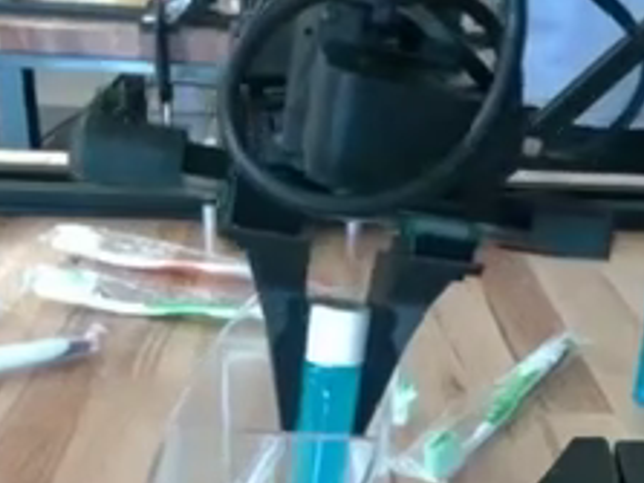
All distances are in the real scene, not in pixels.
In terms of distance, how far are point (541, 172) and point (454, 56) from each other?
715mm

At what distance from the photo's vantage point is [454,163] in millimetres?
275

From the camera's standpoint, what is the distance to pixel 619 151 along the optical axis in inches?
38.56

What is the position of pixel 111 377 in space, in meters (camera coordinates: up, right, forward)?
(-0.079, -0.116, 0.565)

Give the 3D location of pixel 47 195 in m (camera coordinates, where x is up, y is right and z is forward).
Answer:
(0.035, -0.220, 0.848)

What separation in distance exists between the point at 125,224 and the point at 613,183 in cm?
45.2

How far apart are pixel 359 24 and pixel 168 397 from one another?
1.054 ft

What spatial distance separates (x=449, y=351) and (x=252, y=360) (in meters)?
0.205

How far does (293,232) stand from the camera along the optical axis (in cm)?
32.3

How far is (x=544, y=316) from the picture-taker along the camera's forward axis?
653 millimetres

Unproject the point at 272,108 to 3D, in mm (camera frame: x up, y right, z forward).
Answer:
(42, -14, 316)

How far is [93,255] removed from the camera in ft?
2.420

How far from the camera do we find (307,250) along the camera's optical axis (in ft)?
1.062

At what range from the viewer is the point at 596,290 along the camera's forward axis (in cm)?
70.1

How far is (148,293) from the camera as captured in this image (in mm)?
677

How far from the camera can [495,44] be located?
26.3 cm
